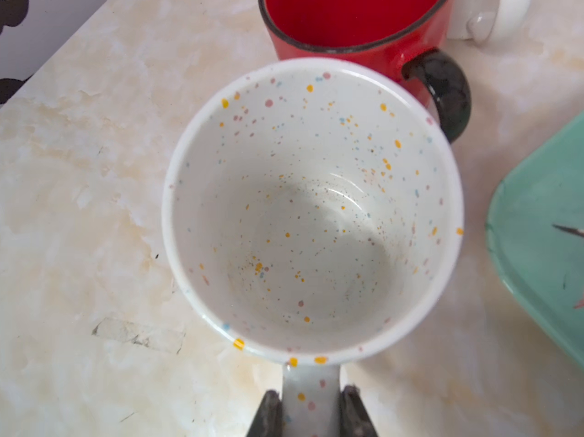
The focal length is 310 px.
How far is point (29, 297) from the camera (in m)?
0.231
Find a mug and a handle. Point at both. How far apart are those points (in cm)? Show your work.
Mug: at (370, 204), depth ~ 13.7 cm
Handle: at (431, 67), depth ~ 12.1 cm
Offset across the image ~ 5.3 cm
Depth offset = 13.7 - 12.1 = 1.6 cm
Total distance = sqrt(offset across the image**2 + depth offset**2) = sqrt(5.3**2 + 1.6**2) = 5.5 cm
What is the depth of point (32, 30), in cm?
34.5
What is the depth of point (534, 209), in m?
0.168
